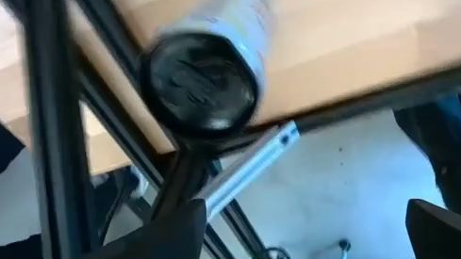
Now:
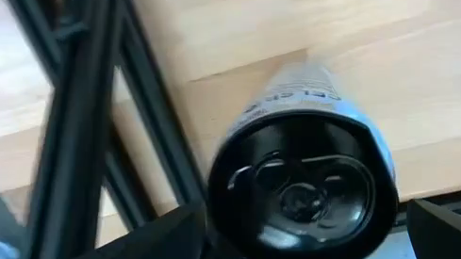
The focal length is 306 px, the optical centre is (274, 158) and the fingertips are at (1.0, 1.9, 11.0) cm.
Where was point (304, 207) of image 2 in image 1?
[205, 97]
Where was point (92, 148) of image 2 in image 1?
[65, 73]
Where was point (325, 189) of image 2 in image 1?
[214, 84]
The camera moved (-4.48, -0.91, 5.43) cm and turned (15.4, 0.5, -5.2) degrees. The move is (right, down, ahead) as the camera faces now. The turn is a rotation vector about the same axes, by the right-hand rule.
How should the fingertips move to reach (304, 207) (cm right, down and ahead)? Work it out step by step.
Same point in image 1: (205, 97)
Lens distortion: small
Corrected for the turn = (205, 97) rotated by (-15.4, -0.5, 5.2) degrees = (206, 174)
Shift in x = 206 - 304 = -98 px
Pixels from centre = 206 - 274 = -68 px
Depth = (focal length · move right - pixels from centre · move ahead) / shift = (306 · (-4.48) - (-68) · 5.43) / (-98) = (-1370.88 - (-369.24)) / (-98) = -1001.64 / (-98) = 10.2 cm
Right of the camera = (x - centre x) · depth / focal length = (304 - 274) · 10.2 / 306 = 1.0 cm
Down from the camera = (y - centre y) · depth / focal length = (207 - 158) · 10.2 / 306 = 1.6 cm
From the fingertips = (right, down, depth) - fingertips = (1.0, 1.6, 10.2) - (1.0, 1.9, 11.0) = (0.0, -0.3, -0.8) cm
Would closing now pinch that exact spot? yes
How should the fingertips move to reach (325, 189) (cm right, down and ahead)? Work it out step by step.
Same point in image 1: (214, 84)
Lens distortion: small
Corrected for the turn = (214, 84) rotated by (-15.4, -0.5, 5.2) degrees = (216, 162)
Shift in x = 216 - 325 = -109 px
Pixels from centre = 216 - 274 = -58 px
Depth = (focal length · move right - pixels from centre · move ahead) / shift = (306 · (-4.48) - (-58) · 5.43) / (-109) = (-1370.88 - (-314.94)) / (-109) = -1055.94 / (-109) = 9.7 cm
Right of the camera = (x - centre x) · depth / focal length = (325 - 274) · 9.7 / 306 = 1.6 cm
Down from the camera = (y - centre y) · depth / focal length = (189 - 158) · 9.7 / 306 = 1.0 cm
From the fingertips = (right, down, depth) - fingertips = (1.6, 1.0, 9.7) - (1.0, 1.9, 11.0) = (0.6, -0.9, -1.3) cm
Would closing now pinch that exact spot? maybe
